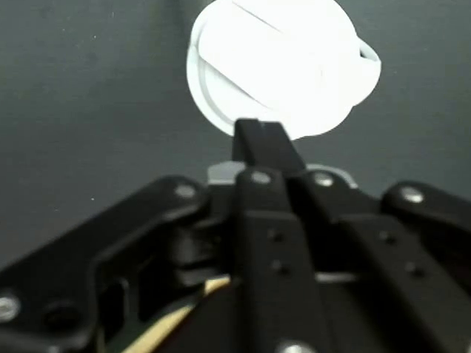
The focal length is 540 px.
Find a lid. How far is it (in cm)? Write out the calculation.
Pixel: (284, 66)
Edge pixels: (205, 115), (343, 12)
Size in the image = √((343 - 205)² + (115 - 12)²) = 172 px
Real size ≈ 8.7 cm
Depth = focal length · real size / size in the image = 540 · 8.7 / 172 = 27.3 cm
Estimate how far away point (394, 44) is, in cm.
51.8
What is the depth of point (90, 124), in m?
0.554
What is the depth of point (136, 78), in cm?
53.4
